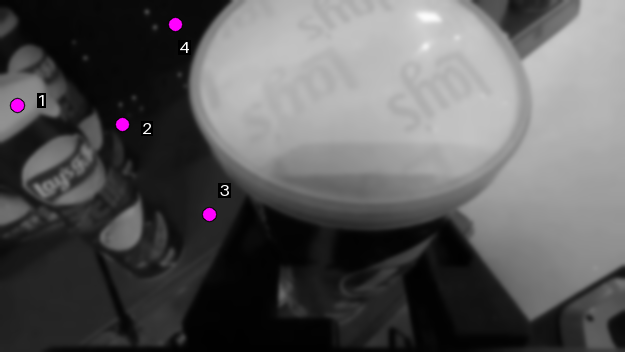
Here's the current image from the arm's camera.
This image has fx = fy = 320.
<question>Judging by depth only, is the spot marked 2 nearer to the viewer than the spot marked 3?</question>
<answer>nope</answer>
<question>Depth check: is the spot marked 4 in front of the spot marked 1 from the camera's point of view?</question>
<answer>nope</answer>
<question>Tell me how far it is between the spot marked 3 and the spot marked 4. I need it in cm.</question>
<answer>29.3 cm</answer>
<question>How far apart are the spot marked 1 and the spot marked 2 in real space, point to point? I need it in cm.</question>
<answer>32.4 cm</answer>
